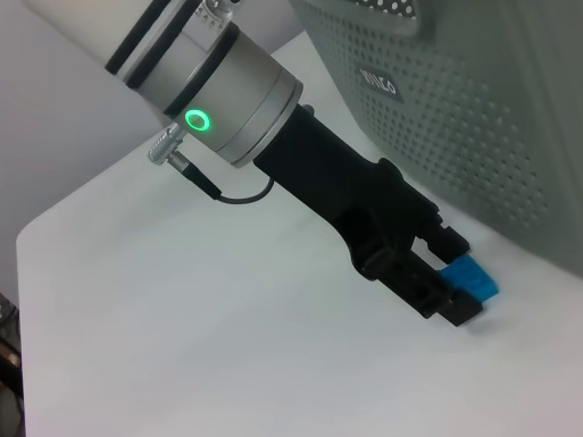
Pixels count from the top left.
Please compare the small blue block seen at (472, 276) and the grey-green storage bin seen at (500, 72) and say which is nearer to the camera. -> the grey-green storage bin
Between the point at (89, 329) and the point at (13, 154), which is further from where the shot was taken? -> the point at (13, 154)
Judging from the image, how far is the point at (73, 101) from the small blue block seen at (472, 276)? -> 21.9 inches
